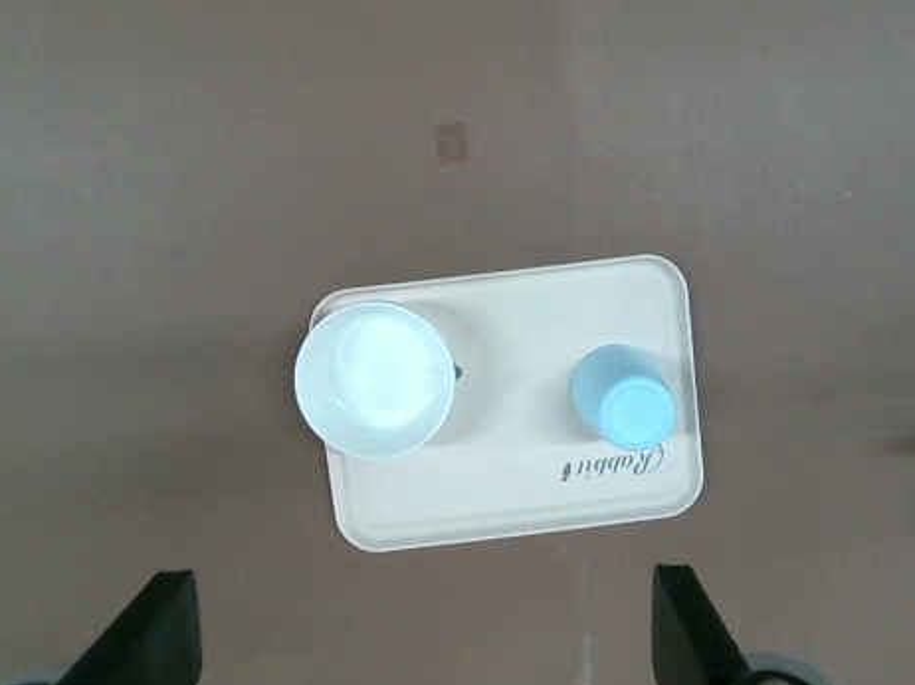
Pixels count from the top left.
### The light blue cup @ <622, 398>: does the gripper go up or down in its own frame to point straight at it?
Down

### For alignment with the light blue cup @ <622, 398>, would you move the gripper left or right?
Right

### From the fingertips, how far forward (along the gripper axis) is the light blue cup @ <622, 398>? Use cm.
Approx. 37.7 cm

